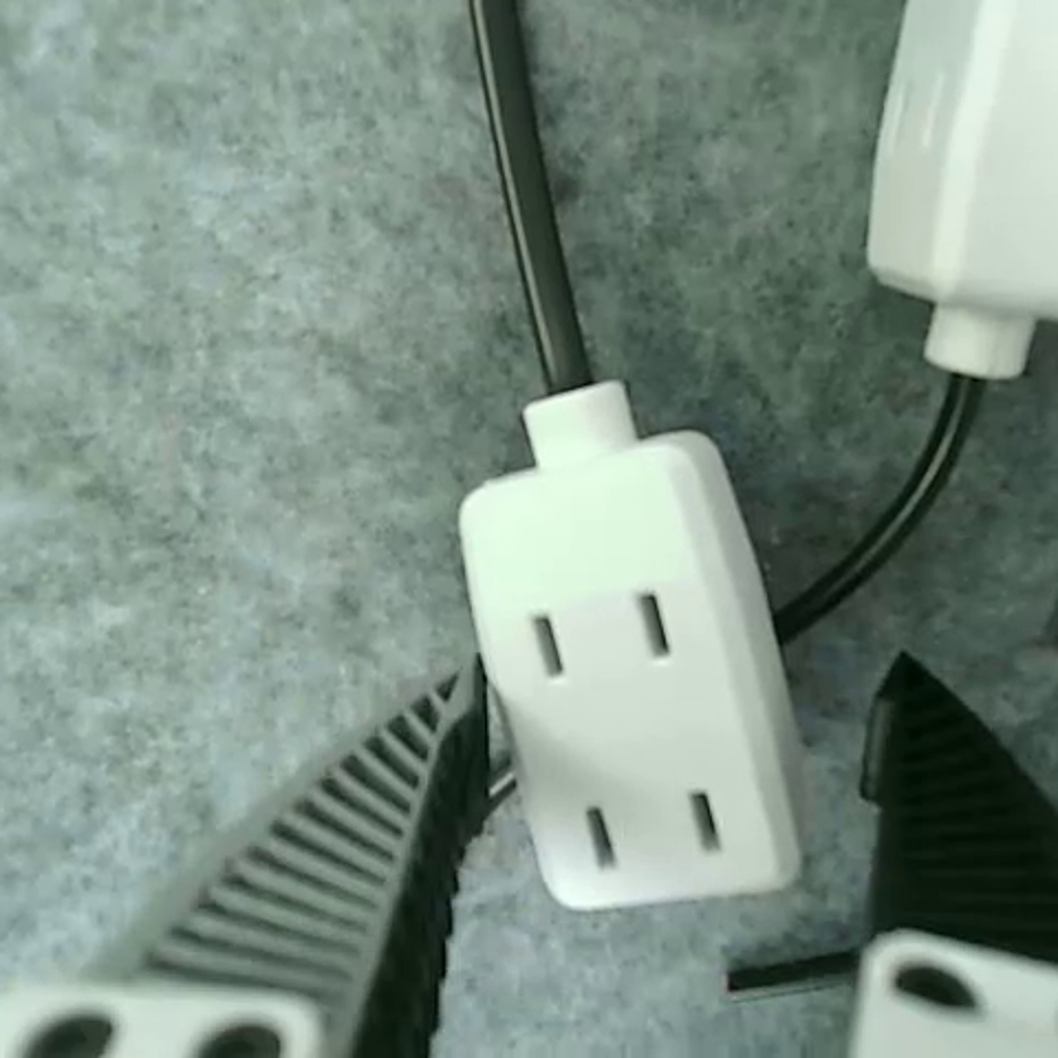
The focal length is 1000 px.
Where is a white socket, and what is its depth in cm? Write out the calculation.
Position in the image: (638, 730)
Edge pixels: (566, 394), (691, 897)
Size in the image = √((691 − 566)² + (897 − 394)²) = 518 px
Real size ≈ 5.0 cm
Depth = focal length × real size ÷ size in the image = 1000 × 5.0 ÷ 518 = 9.7 cm
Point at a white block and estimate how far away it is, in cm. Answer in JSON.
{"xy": [1023, 155], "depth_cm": 8.3}
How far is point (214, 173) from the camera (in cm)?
10.5
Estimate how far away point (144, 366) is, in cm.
11.1
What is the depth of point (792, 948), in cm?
13.0
